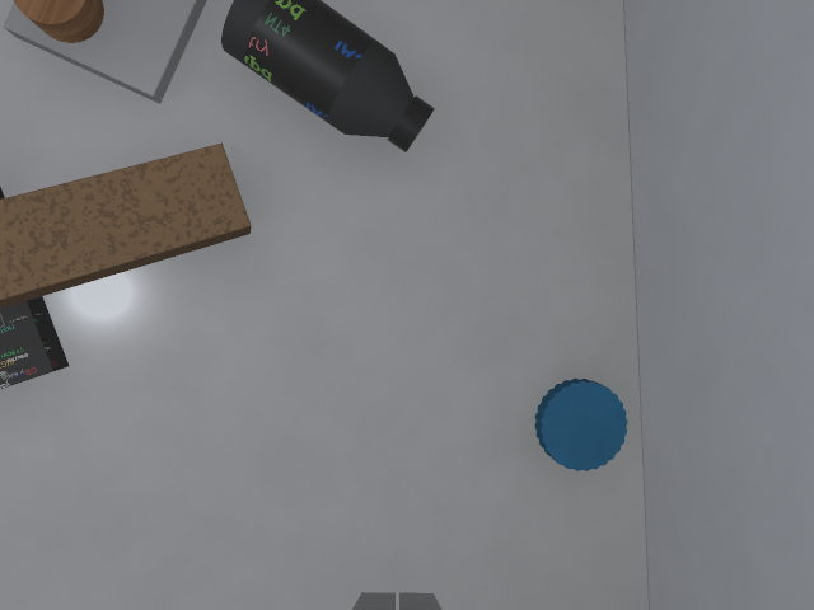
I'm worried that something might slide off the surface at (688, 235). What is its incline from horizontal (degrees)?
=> 90
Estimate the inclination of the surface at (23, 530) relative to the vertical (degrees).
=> 90
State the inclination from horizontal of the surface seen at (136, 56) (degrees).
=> 0
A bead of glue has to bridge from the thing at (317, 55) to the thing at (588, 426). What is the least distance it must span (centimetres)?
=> 17.7
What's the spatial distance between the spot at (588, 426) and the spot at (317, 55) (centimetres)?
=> 27.5
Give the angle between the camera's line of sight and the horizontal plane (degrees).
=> 82
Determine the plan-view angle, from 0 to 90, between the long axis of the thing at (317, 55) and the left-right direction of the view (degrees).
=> 34
